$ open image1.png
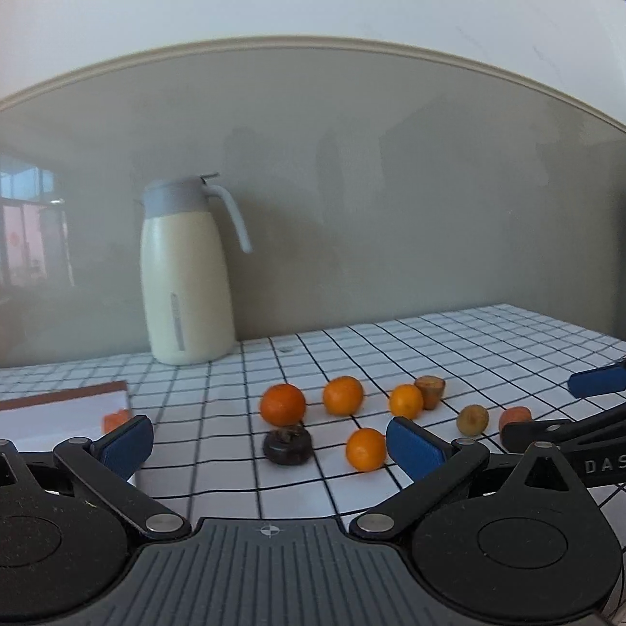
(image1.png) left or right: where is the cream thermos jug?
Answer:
Left.
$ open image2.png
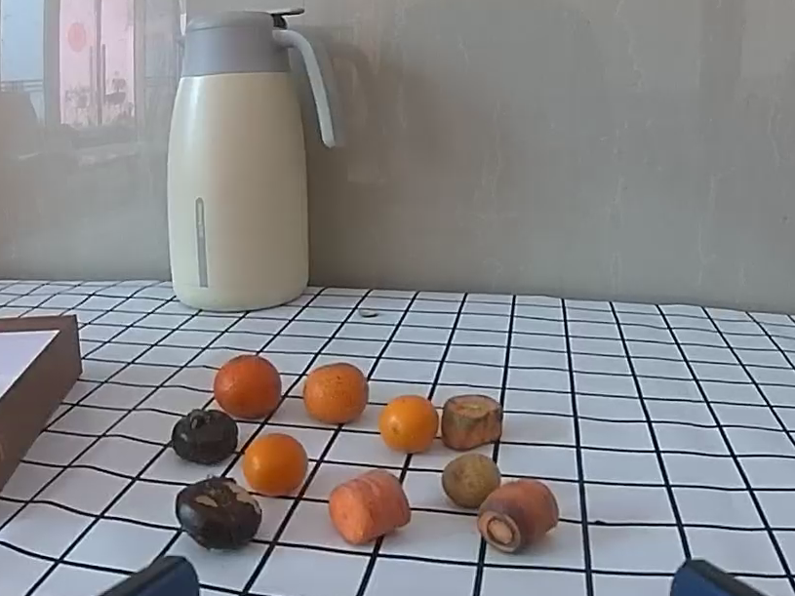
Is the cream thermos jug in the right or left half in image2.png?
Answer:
Left.
